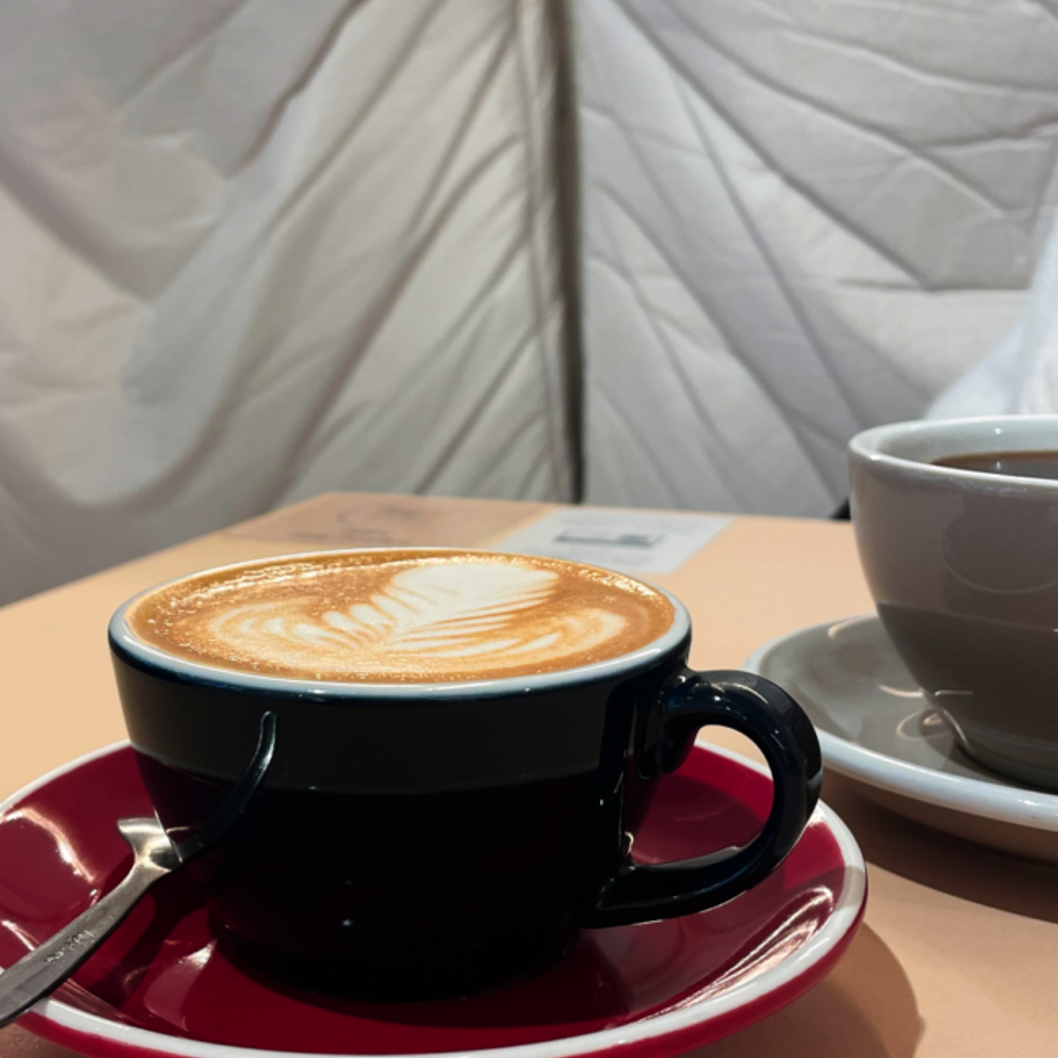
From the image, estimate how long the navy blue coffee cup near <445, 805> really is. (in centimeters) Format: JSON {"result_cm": 10.8}
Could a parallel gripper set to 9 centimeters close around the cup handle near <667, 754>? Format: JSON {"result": true}
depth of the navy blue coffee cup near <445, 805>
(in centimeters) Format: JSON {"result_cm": 30.7}
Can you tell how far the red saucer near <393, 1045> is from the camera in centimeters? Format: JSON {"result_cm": 30.2}
